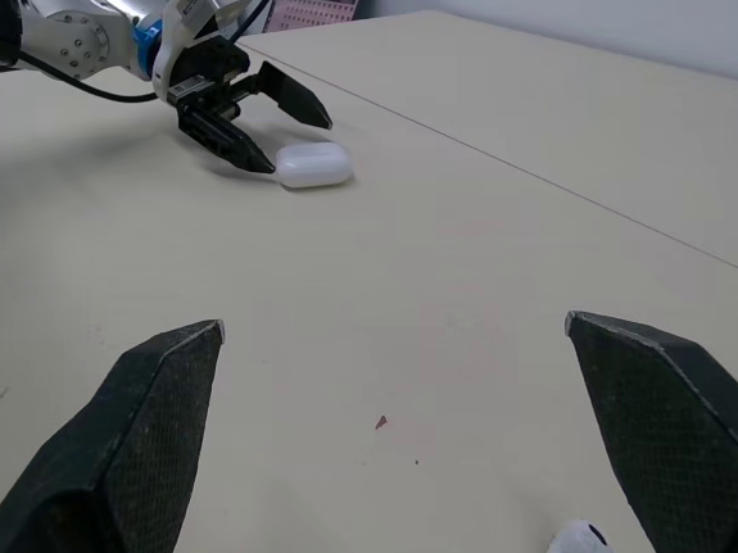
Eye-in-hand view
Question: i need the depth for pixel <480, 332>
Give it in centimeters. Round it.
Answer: 23 cm

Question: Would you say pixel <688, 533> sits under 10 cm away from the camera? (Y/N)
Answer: Y

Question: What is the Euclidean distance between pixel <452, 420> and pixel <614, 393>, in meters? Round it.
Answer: 0.11 m

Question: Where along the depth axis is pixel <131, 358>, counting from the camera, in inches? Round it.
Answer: 3 in

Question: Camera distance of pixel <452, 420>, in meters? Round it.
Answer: 0.19 m

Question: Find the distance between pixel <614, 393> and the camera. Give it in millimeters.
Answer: 87 mm

